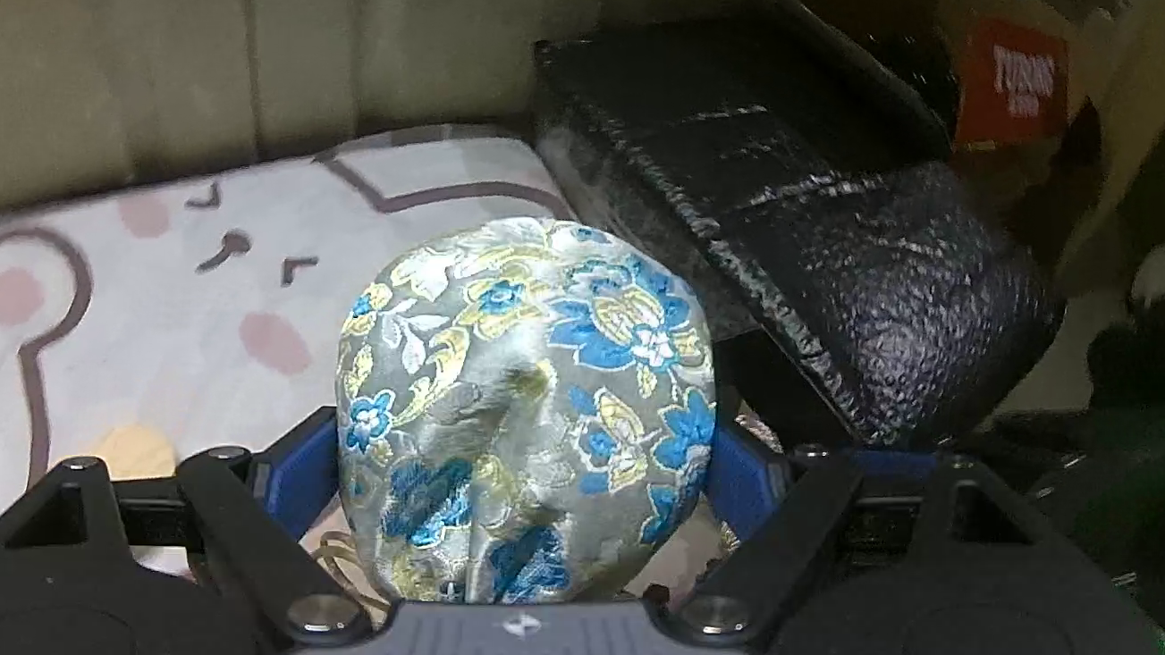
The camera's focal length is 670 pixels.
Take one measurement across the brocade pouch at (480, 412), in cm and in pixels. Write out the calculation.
True span ≈ 6.9 cm
Edge pixels: (339, 419), (715, 401)
Span in pixels = sqrt((715 - 339)^2 + (419 - 401)^2) = 376 px
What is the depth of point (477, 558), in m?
0.10
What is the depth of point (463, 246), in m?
0.13
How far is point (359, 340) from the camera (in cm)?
12.2
